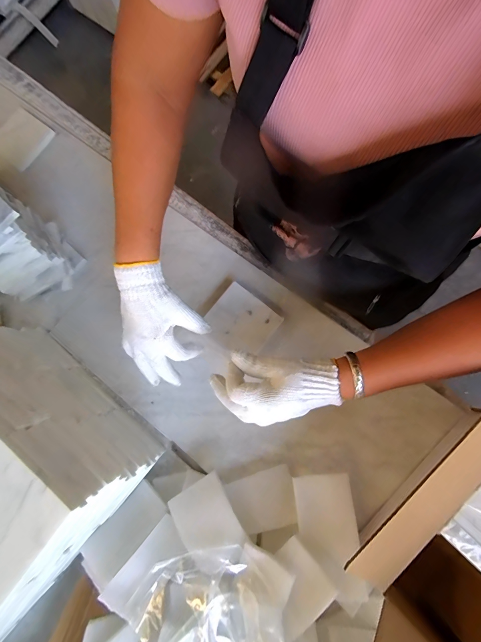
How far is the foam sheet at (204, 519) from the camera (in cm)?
40.1
